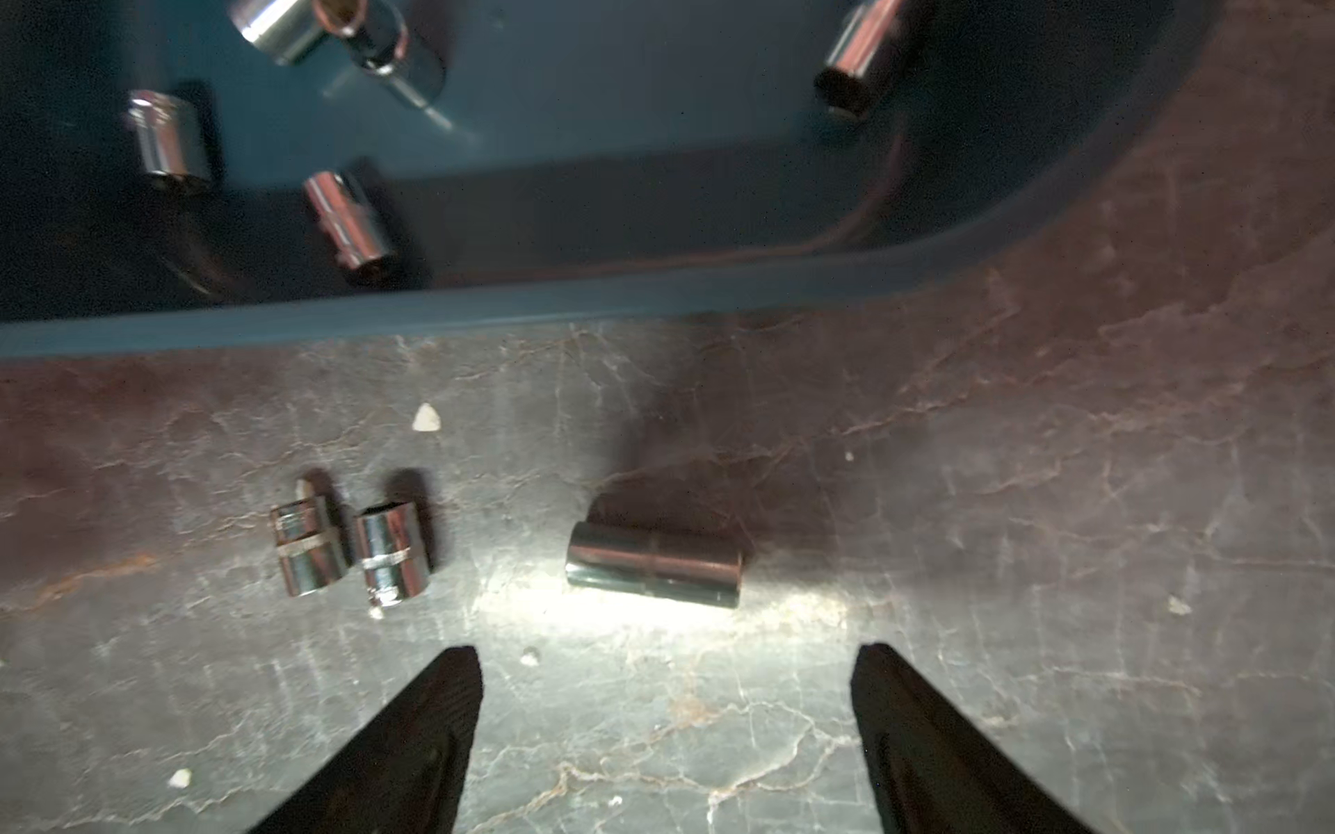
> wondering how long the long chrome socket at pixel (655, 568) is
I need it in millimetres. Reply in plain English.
Along its longest axis, the long chrome socket at pixel (655, 568) measures 50 mm.
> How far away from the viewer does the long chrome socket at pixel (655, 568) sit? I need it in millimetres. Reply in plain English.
In camera coordinates, the long chrome socket at pixel (655, 568) has a depth of 132 mm.
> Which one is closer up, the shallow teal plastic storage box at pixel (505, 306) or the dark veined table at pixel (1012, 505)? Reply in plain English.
When the shallow teal plastic storage box at pixel (505, 306) and the dark veined table at pixel (1012, 505) are compared by distance to the camera, the closer is the shallow teal plastic storage box.
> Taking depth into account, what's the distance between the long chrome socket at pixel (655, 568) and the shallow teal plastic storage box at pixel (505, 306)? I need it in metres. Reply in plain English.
The distance separating the long chrome socket at pixel (655, 568) and the shallow teal plastic storage box at pixel (505, 306) is roughly 0.086 m.
